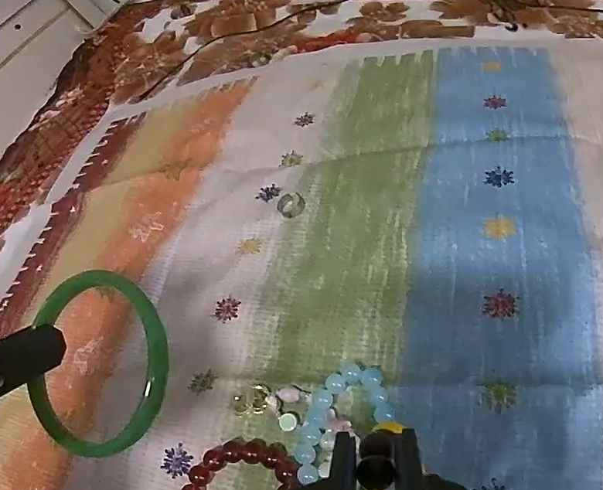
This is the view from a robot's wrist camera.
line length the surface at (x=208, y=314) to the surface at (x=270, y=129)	23 cm
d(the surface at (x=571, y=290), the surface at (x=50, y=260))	52 cm
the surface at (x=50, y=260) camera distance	50 cm
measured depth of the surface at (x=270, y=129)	49 cm
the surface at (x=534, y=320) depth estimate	25 cm
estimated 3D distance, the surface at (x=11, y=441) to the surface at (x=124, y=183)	31 cm
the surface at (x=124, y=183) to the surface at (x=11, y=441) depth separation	20 cm
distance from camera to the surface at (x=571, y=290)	25 cm
